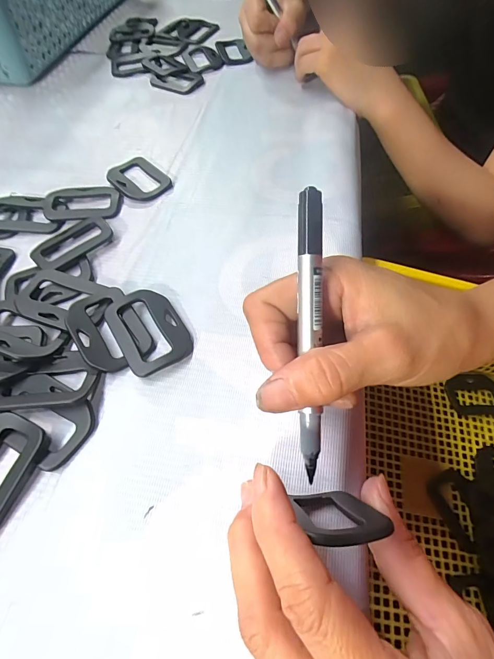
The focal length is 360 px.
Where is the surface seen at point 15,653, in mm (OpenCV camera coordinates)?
(-100, 141, 155)

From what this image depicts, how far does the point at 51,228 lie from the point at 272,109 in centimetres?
24.6

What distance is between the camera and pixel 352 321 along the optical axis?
0.15 metres

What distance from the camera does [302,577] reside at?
106 mm

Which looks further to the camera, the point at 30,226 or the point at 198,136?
the point at 198,136

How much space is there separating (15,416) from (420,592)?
0.21 m

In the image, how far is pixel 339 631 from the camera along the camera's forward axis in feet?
0.33

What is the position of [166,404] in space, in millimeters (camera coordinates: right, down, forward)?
(-48, 44, 210)

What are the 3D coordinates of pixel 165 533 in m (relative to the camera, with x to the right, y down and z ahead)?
(-0.040, 0.100, 0.176)

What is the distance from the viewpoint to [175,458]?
194 millimetres

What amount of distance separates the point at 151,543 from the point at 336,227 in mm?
241

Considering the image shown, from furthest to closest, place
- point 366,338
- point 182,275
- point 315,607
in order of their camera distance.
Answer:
1. point 182,275
2. point 366,338
3. point 315,607

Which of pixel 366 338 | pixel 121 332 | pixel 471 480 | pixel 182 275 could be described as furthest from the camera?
pixel 471 480

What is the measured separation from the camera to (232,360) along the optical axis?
222 mm

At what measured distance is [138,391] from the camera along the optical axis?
21.5cm

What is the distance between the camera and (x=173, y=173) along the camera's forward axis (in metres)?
0.33

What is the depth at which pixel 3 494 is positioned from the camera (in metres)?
0.19

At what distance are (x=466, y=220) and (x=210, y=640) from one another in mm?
457

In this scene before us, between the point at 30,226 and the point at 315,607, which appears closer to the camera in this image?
the point at 315,607

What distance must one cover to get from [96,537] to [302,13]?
53.5 cm

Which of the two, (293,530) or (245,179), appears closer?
(293,530)

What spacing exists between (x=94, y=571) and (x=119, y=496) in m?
0.03

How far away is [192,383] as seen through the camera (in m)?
0.22
